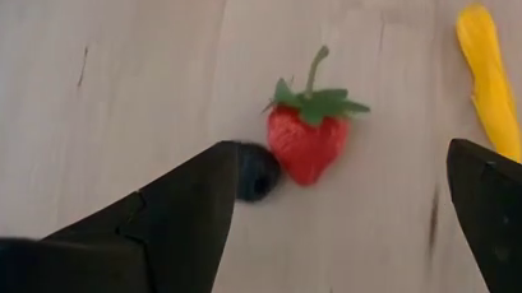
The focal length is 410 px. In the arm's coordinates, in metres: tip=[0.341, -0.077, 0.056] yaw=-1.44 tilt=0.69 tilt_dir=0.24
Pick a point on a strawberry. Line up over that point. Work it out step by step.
Strawberry: at (306, 129)
Where the gripper would land: (335, 189)
Error right in the image ≈ -0.010 m
Error up in the image ≈ 0.018 m
Image right, in the arm's axes = (cos(yaw), sin(yaw)) = (cos(-1.44), sin(-1.44)) = (0.130, -0.991)
Image up, in the arm's axes = (-sin(yaw), cos(yaw)) = (0.991, 0.130)
Move = error right × image right + error up × image up = -0.010 × (0.130, -0.991) + 0.018 × (0.991, 0.130) = (0.017, 0.012) m
Target = tip + move = (0.341, -0.077) + (0.017, 0.012) = (0.358, -0.065) m
Length of the move = √(0.017² + 0.012²) = 0.021 m
Lined up before moving (within 0.02 m)? 0.021 ≥ 0.02, so no
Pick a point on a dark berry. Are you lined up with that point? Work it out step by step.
Dark berry: at (255, 171)
Where the gripper would land: (335, 189)
Error right in the image ≈ -0.030 m
Error up in the image ≈ 0.005 m
Image right, in the arm's axes = (cos(yaw), sin(yaw)) = (cos(-1.44), sin(-1.44)) = (0.130, -0.991)
Image up, in the arm's axes = (-sin(yaw), cos(yaw)) = (0.991, 0.130)
Move = error right × image right + error up × image up = -0.030 × (0.130, -0.991) + 0.005 × (0.991, 0.130) = (0.001, 0.030) m
Target = tip + move = (0.341, -0.077) + (0.001, 0.030) = (0.342, -0.047) m
Length of the move = √(0.001² + 0.030²) = 0.030 m
Lined up (within 0.02 m)? 0.030 ≥ 0.02, so no
